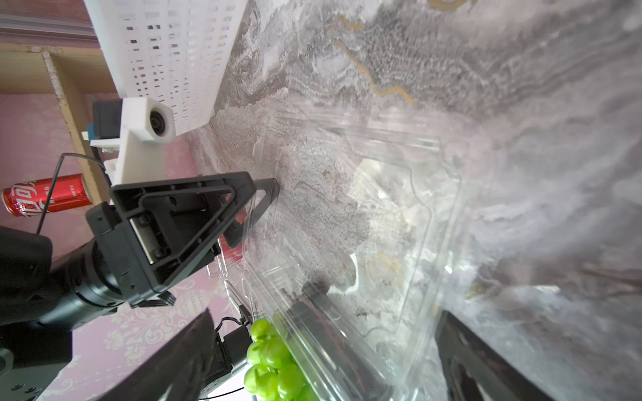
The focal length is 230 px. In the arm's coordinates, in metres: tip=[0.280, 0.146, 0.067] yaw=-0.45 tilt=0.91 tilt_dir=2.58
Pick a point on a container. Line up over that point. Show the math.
Container: at (344, 270)
Going straight down, the gripper lands at: (404, 267)
Offset right in the image ≈ -0.050 m
Offset up in the image ≈ -0.034 m
Image right, in the arm's axes = (cos(yaw), sin(yaw)) = (cos(-0.45), sin(-0.45)) = (0.900, -0.435)
Image up, in the arm's axes = (-sin(yaw), cos(yaw)) = (0.435, 0.900)
Move = offset right × image right + offset up × image up = -0.050 × (0.900, -0.435) + (-0.034) × (0.435, 0.900) = (-0.060, -0.009) m
Target = tip + move = (0.280, 0.146) + (-0.060, -0.009) = (0.220, 0.137) m
Length of the move = √((-0.060)² + (-0.009)²) = 0.061 m
Lined up to begin with (within 0.02 m)? 0.061 ≥ 0.02, so no
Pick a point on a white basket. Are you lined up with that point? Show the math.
White basket: at (166, 40)
Going straight down, the gripper lands at: (404, 267)
Offset right in the image ≈ -0.192 m
Offset up in the image ≈ 0.125 m
Image right, in the arm's axes = (cos(yaw), sin(yaw)) = (cos(-0.45), sin(-0.45)) = (0.900, -0.435)
Image up, in the arm's axes = (-sin(yaw), cos(yaw)) = (0.435, 0.900)
Move = offset right × image right + offset up × image up = -0.192 × (0.900, -0.435) + 0.125 × (0.435, 0.900) = (-0.118, 0.196) m
Target = tip + move = (0.280, 0.146) + (-0.118, 0.196) = (0.162, 0.342) m
Length of the move = √((-0.118)² + 0.196²) = 0.229 m
Lined up (within 0.02 m)? 0.229 ≥ 0.02, so no
